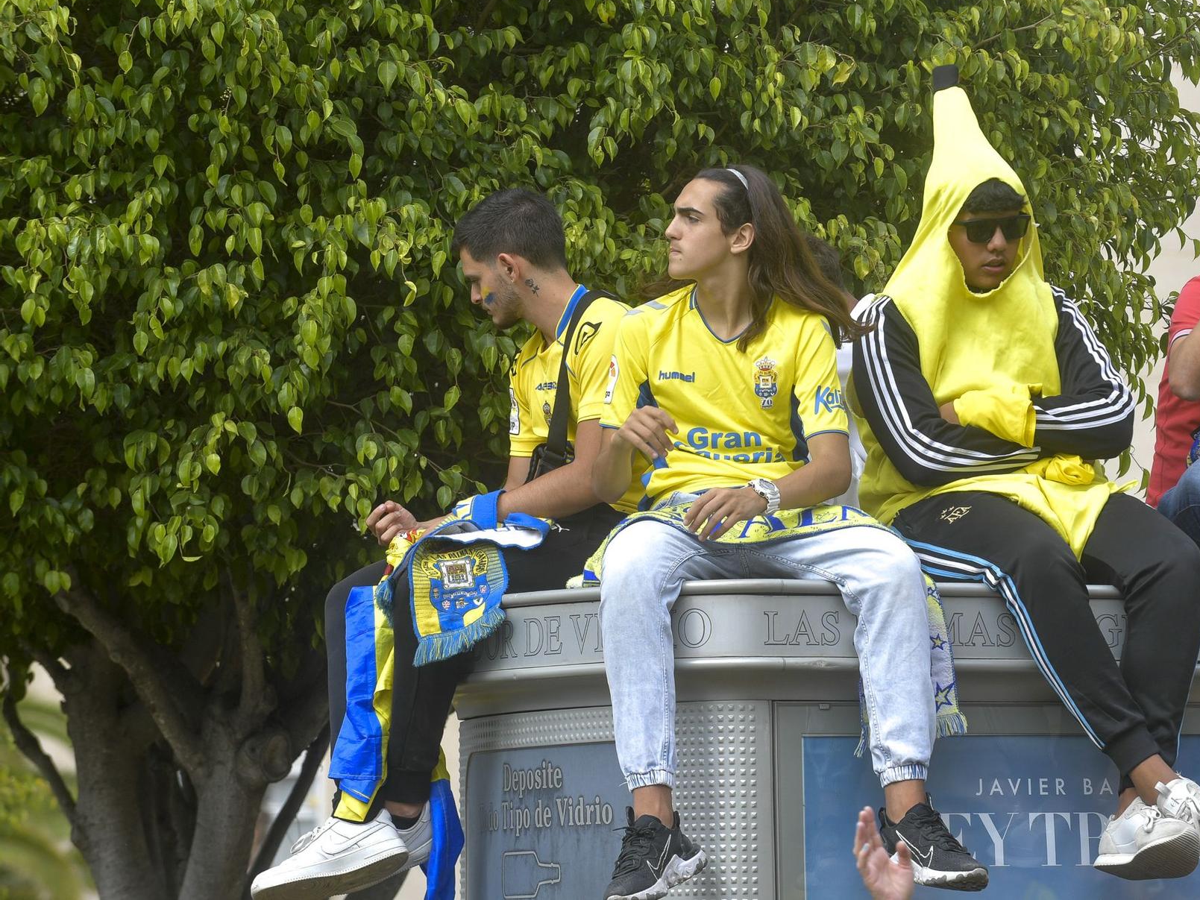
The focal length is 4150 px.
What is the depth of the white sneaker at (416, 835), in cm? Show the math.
Edge pixels: (428, 801), (403, 868)
True span across the line of sight ≈ 18.0 cm
Span in the image = √((428 − 403)² + (868 − 801)²) = 72 px
Distance = focal length × true span / span in the image = 4150 × 18.0 / 72 = 1037.5 cm
